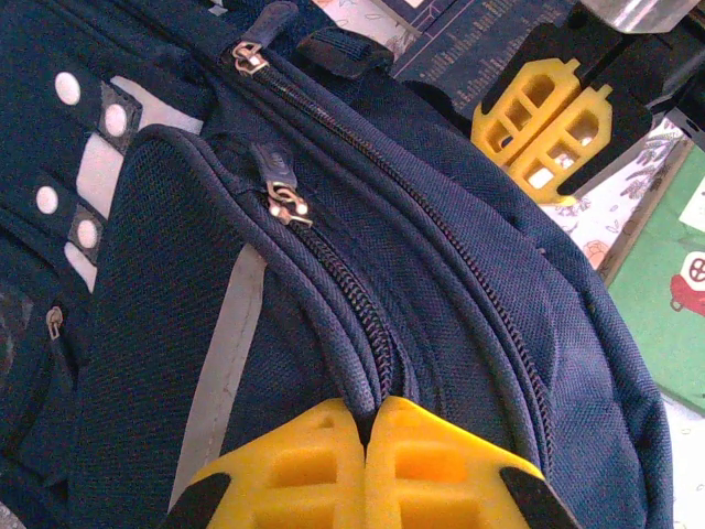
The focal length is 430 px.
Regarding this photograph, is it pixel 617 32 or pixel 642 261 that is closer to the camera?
pixel 617 32

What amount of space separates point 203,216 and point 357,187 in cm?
3.8

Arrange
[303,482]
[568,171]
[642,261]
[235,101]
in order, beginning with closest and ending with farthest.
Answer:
[303,482], [235,101], [568,171], [642,261]

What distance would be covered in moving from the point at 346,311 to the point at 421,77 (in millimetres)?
253

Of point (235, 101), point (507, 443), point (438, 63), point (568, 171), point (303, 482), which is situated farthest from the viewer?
point (438, 63)

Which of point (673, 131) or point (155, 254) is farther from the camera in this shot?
point (673, 131)

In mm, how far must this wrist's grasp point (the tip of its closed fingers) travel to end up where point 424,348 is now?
21

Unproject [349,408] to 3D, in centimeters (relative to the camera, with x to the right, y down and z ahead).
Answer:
(-0.1, 2.7, 8.2)

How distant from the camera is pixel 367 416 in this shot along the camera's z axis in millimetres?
81

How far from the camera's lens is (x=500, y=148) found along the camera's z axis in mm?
176

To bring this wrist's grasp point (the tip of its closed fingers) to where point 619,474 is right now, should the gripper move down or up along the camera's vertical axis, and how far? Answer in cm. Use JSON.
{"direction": "down", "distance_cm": 2.2}

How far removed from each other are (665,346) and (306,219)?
9.16 inches

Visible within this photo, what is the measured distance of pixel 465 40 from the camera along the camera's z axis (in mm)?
289

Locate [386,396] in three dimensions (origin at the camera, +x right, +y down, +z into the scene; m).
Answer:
(0.006, 0.026, 0.085)

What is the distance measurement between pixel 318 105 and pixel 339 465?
0.09 m

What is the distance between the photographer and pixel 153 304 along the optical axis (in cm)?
11.1

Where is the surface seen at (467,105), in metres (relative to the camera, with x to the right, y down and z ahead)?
(0.074, -0.106, 0.282)

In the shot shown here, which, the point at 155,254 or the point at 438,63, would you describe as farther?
the point at 438,63

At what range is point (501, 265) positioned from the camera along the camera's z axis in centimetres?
10.6

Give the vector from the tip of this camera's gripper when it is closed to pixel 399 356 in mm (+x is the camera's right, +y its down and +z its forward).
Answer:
(7, -15, -4)

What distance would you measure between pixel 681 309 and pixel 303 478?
0.814ft

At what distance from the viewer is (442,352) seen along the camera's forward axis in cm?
9.6

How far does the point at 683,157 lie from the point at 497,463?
27.0cm

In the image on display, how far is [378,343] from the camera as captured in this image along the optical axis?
8.7 centimetres

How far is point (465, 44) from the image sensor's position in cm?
28.9

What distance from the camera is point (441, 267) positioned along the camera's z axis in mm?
97

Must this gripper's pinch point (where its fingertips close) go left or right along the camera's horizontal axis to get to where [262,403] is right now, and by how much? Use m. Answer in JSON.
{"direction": "left", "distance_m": 0.023}
